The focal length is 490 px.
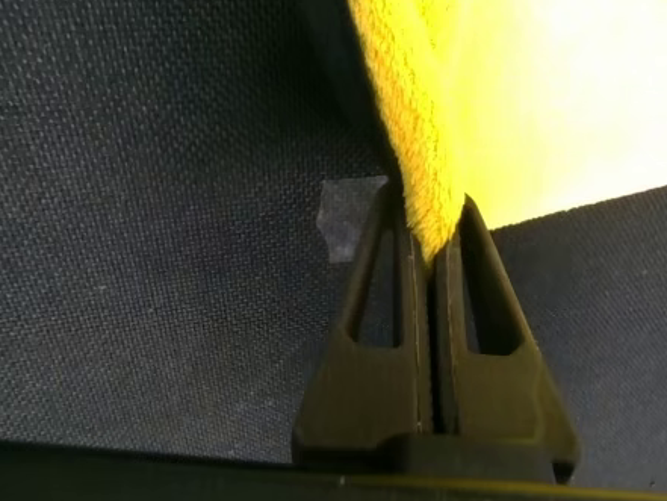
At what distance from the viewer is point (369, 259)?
0.096 meters

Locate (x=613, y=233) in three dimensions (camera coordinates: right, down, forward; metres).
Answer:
(0.096, -0.006, 0.160)

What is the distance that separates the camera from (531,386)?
7.7cm

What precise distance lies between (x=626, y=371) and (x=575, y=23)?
0.146 m

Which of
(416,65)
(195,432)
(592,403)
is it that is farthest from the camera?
(592,403)

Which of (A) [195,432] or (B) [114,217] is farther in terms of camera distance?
(A) [195,432]

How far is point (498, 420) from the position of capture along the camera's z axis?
7.3cm

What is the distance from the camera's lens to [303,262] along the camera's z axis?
0.451 feet

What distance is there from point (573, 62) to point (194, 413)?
0.147 metres

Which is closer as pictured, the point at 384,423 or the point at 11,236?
the point at 384,423

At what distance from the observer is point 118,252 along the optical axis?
12.3cm

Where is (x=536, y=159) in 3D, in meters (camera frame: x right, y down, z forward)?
(0.058, -0.026, 0.136)

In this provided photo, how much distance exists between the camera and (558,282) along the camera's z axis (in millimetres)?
163

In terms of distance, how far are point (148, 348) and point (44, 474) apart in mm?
86

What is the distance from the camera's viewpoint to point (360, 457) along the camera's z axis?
0.071 m

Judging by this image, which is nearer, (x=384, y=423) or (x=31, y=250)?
(x=384, y=423)

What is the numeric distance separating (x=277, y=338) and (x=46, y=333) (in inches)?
2.33

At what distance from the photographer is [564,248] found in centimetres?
15.7

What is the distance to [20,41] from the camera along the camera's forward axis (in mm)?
99

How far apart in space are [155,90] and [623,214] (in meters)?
0.146

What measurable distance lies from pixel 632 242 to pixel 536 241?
42mm

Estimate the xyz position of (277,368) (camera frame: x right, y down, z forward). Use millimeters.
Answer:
(-17, 36, 150)

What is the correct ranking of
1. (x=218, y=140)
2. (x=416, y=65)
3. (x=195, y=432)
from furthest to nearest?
(x=195, y=432) → (x=218, y=140) → (x=416, y=65)
